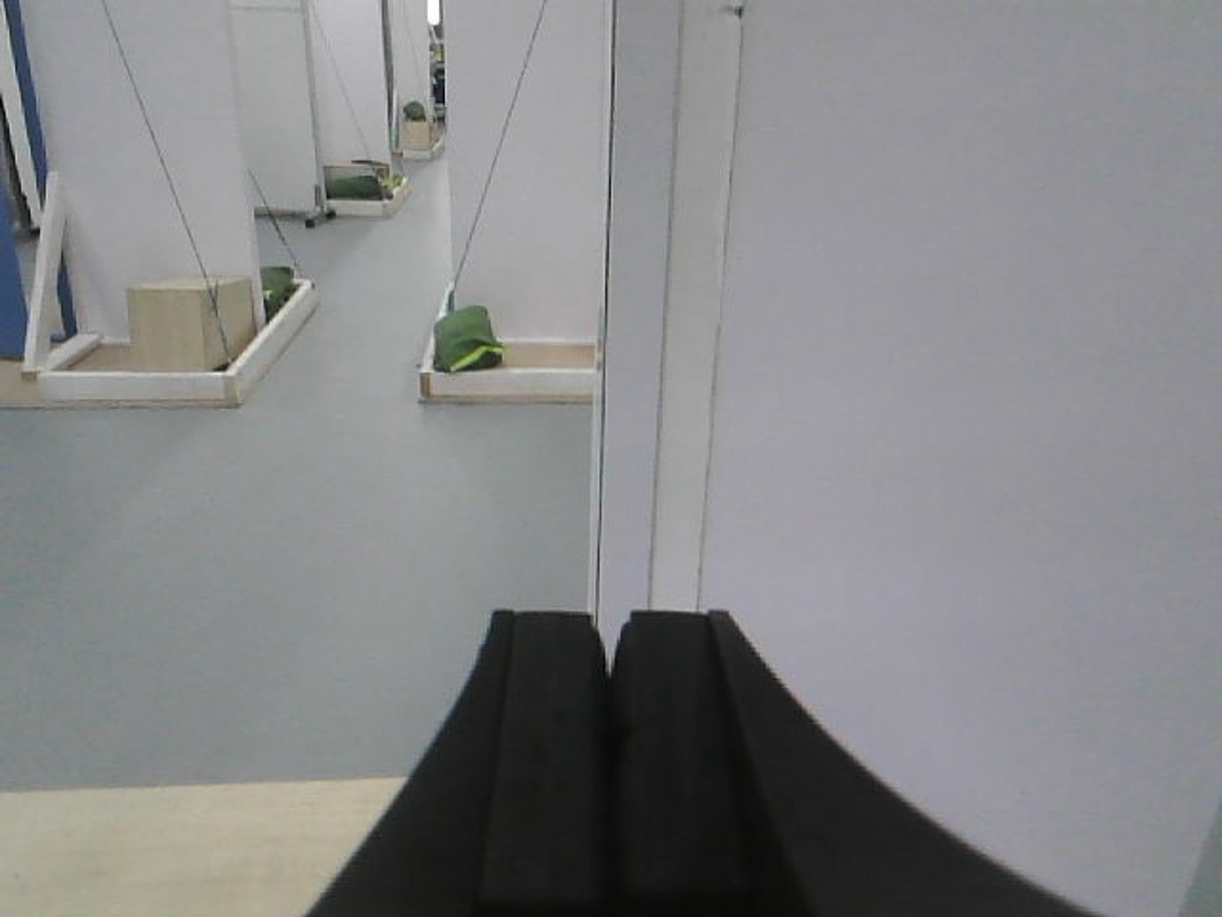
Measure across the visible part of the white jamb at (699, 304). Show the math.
Real size: about 2.9 cm
Endpoints: (667, 302), (721, 306)
Size in the image = sqrt((721 - 667)^2 + (306 - 302)^2) = 54 px
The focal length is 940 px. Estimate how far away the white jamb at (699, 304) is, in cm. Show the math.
Depth = focal length * real size / size in the image = 940 * 2.9 / 54 = 50.5 cm
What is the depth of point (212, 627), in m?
2.224
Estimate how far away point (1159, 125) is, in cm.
49.9
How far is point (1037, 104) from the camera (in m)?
0.493
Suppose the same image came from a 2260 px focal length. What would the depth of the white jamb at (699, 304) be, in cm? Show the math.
Depth = focal length * real size / size in the image = 2260 * 2.9 / 54 = 121.4 cm
